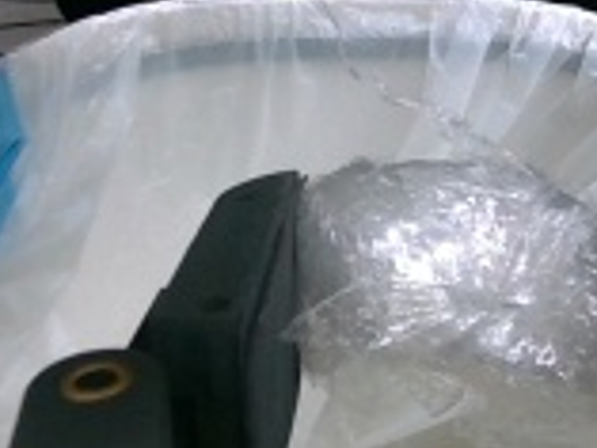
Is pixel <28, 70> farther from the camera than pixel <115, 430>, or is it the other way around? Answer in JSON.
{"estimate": "pixel <28, 70>"}

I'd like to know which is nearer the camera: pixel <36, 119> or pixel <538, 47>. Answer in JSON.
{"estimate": "pixel <36, 119>"}

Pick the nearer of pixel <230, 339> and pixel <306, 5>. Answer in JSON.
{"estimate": "pixel <230, 339>"}

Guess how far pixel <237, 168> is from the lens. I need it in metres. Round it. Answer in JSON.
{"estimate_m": 0.27}

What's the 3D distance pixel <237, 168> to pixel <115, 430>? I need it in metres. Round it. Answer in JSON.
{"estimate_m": 0.20}

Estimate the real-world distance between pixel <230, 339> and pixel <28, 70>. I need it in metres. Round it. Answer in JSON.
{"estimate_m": 0.17}

